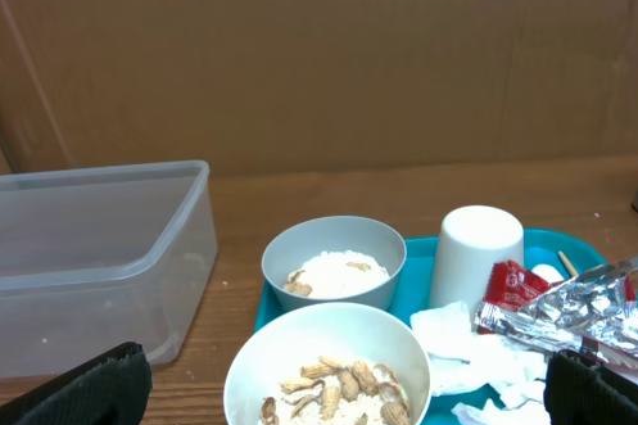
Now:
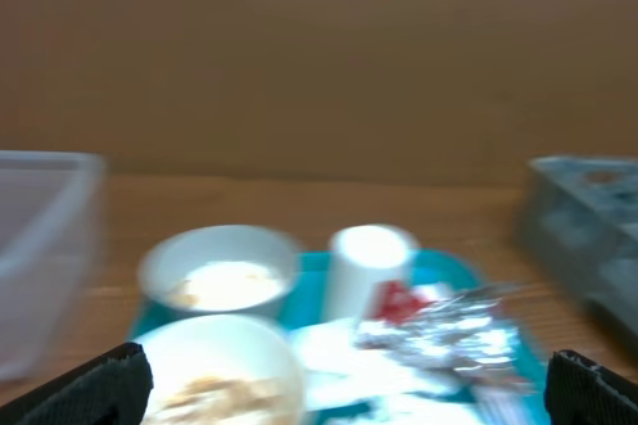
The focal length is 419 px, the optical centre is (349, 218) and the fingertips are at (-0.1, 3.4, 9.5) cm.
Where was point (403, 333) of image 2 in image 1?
[524, 316]
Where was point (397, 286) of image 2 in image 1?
[513, 267]
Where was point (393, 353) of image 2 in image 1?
[514, 338]
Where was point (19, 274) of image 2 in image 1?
[158, 271]
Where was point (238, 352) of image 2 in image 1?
[355, 337]
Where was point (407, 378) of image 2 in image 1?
[534, 363]
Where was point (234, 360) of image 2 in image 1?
[352, 345]
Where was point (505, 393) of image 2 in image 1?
out of view
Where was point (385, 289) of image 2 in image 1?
[501, 271]
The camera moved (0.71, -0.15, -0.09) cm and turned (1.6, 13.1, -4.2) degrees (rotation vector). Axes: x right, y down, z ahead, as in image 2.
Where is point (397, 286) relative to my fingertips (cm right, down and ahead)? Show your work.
In image 1: (513, 267)
Lens distortion: small
Without the rotation = (513, 267) rotated by (-1.6, -13.1, 4.2) degrees = (406, 284)
Disparity in x = 406 − 397 = 9 px, too small to triangulate
Depth ≈ 30.4 cm
Right of the camera = (x − centre x) × depth / focal length = (397 − 349) × 30.4 / 419 = 3.5 cm
Down from the camera = (y − centre y) × depth / focal length = (286 − 218) × 30.4 / 419 = 4.9 cm
From the fingertips = (right, down, depth) − fingertips = (3.5, 4.9, 30.4) − (-0.1, 3.4, 9.5) = (3.6, 1.5, 20.9) cm
Would the fingertips close on that exact spot? no
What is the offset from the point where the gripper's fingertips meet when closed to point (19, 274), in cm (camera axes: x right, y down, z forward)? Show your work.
In image 1: (158, 271)
Lens distortion: small
Without the rotation = (158, 271) rotated by (-1.6, -13.1, 4.2) degrees = (21, 272)
Disparity in x = 21 − 19 = 2 px, too small to triangulate
Depth ≈ 24.3 cm
Right of the camera ≈ -19.4 cm
Down from the camera ≈ 3.3 cm
From the fingertips = (right, down, depth) − fingertips = (-19.4, 3.3, 24.3) − (-0.1, 3.4, 9.5) = (-19.3, -0.1, 14.8) cm
Would the fingertips close on that exact spot? no
